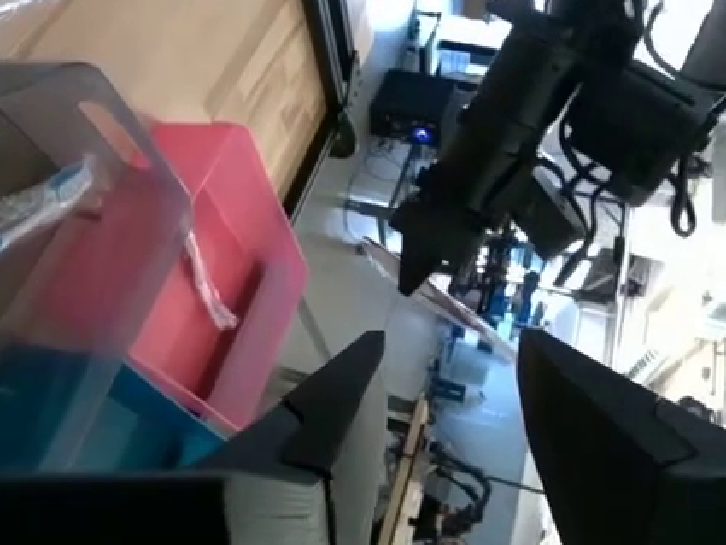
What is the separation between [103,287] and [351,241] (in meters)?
3.449

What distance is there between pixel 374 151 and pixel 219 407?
133.21 inches

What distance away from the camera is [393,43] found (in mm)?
3674

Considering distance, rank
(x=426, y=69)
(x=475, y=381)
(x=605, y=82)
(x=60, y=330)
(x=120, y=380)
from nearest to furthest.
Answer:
1. (x=605, y=82)
2. (x=60, y=330)
3. (x=120, y=380)
4. (x=426, y=69)
5. (x=475, y=381)

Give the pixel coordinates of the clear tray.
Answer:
(40,183)

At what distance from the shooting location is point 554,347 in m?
0.091

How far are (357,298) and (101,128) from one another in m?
3.944

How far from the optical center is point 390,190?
12.141ft

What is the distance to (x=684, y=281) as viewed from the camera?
14.496 feet

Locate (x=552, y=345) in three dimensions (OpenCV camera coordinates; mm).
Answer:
(32, 12, 92)

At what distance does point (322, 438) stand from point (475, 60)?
4619 millimetres

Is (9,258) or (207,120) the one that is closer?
(9,258)

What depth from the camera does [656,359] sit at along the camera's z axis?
4502 millimetres

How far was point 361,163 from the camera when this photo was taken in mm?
3701

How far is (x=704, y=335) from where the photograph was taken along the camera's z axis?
12.961 ft

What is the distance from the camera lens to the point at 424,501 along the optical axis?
3215 mm

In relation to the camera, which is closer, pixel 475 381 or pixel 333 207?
pixel 333 207

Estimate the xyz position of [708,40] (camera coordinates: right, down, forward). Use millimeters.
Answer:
(2652, -1789, 3999)
